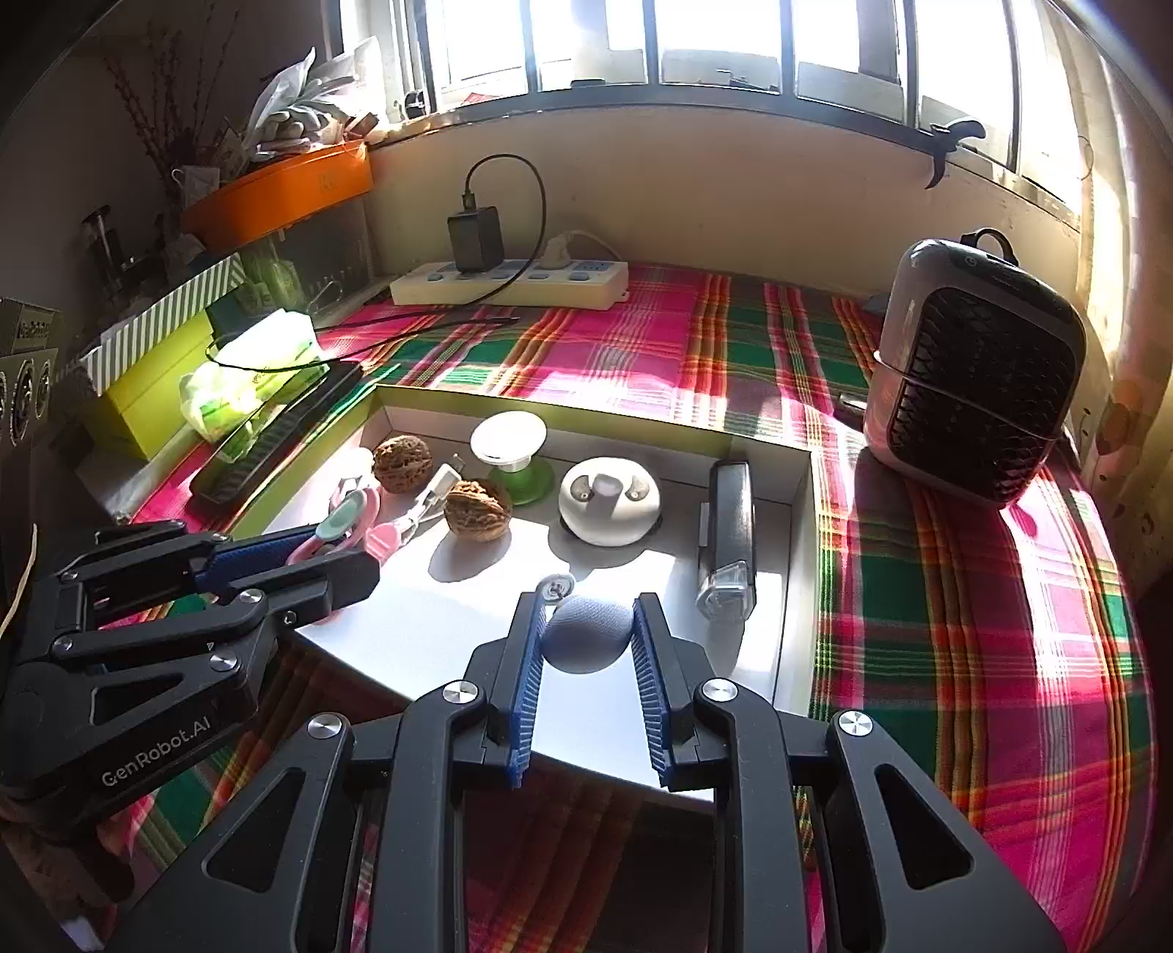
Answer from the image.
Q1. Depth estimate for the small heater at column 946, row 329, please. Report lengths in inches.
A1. 5.8

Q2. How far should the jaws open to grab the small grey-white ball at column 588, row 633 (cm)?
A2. 2.0

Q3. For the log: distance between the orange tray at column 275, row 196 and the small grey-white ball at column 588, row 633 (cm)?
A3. 52.5

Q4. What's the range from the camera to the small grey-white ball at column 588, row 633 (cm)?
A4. 10.3

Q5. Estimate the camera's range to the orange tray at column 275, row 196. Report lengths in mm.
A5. 318

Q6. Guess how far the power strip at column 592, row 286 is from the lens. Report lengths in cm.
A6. 36.4

